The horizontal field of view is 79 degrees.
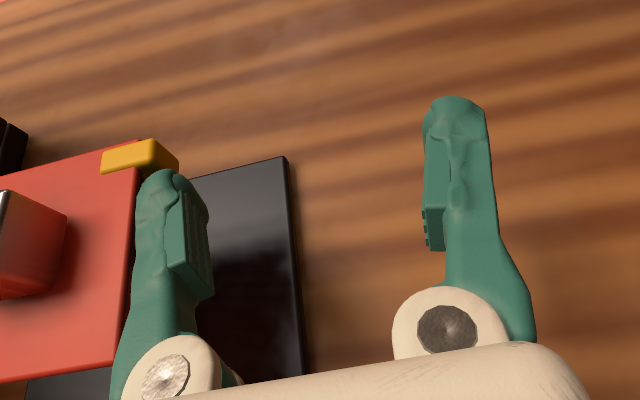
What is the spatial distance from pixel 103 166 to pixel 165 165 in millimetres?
19

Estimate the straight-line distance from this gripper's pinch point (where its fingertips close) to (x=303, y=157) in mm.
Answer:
76

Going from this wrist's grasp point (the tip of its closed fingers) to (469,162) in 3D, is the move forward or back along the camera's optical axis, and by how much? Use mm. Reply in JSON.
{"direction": "back", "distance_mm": 30}

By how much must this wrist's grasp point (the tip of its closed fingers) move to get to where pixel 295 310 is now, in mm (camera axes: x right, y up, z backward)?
(-6, -56, -36)

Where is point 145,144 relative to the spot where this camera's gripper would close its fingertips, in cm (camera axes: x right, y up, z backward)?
(-5.1, 0.6, -0.2)

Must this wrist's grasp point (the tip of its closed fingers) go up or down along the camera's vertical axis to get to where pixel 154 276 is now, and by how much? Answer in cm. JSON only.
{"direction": "down", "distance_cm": 3.0}

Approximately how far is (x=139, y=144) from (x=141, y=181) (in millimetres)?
12

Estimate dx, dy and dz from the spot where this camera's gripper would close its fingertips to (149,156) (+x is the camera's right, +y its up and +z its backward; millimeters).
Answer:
(-49, 2, 0)

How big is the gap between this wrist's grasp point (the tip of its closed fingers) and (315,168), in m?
0.071

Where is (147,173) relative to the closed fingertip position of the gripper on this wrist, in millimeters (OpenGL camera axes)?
(-52, -3, -4)

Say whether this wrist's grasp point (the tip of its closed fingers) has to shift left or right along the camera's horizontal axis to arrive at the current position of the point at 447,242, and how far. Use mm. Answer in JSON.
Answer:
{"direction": "right", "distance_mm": 30}

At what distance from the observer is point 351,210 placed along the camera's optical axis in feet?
0.587

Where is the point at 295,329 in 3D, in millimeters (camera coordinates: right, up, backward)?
(-10, -51, -155)

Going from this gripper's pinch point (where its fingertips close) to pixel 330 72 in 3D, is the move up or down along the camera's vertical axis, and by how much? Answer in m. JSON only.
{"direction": "up", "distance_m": 0.059}

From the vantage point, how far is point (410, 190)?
0.176m

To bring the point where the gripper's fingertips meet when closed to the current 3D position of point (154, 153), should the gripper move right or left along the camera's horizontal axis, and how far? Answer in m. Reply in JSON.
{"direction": "left", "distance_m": 0.048}

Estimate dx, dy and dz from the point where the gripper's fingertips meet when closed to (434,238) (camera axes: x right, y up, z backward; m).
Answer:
(0.031, -0.021, 0.031)

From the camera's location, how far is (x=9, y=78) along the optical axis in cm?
29.4

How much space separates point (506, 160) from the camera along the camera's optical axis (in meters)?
0.170
